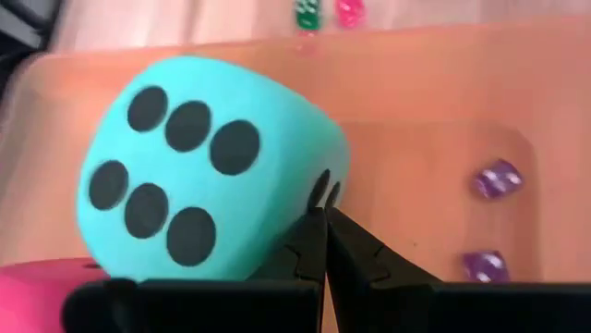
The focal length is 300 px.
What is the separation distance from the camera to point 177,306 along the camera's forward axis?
0.035m

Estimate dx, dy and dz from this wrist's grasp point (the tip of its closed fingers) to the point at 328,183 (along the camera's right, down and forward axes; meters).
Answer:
(0.002, -0.012, 0.004)

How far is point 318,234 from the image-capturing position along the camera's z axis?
81 mm

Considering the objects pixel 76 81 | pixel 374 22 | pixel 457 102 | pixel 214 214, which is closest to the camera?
pixel 214 214

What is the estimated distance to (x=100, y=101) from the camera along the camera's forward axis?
227 millimetres

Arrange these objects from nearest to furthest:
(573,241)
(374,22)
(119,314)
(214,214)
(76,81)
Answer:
(119,314) < (214,214) < (573,241) < (374,22) < (76,81)

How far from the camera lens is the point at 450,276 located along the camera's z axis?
0.136 meters

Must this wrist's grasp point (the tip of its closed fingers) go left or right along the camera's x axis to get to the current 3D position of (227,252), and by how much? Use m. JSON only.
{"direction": "left", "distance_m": 0.029}

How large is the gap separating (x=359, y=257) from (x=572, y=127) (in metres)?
0.135

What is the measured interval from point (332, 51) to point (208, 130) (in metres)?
0.116

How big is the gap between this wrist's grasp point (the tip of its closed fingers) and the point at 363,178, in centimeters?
5.5

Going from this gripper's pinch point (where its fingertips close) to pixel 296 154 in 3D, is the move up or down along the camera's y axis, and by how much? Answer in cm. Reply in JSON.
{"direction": "up", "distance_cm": 2.2}

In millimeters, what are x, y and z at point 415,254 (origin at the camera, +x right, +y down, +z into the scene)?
(56, 42, 142)

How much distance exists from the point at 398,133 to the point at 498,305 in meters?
0.131

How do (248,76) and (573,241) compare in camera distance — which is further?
(573,241)

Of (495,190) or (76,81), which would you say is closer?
(495,190)

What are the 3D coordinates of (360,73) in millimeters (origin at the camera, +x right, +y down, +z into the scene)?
(37, -53, 170)

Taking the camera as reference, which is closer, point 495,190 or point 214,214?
point 214,214

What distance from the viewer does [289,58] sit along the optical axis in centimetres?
18.6

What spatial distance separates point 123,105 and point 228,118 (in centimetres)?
4.3

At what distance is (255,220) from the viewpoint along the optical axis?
0.267 ft

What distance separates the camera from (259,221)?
81 mm

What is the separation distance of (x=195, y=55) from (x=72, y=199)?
0.447ft

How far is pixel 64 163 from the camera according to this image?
0.224m

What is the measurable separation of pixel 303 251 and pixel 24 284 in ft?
0.347

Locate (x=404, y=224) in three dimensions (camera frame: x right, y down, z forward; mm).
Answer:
(53, 28, 146)

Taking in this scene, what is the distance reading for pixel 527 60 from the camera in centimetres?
14.6
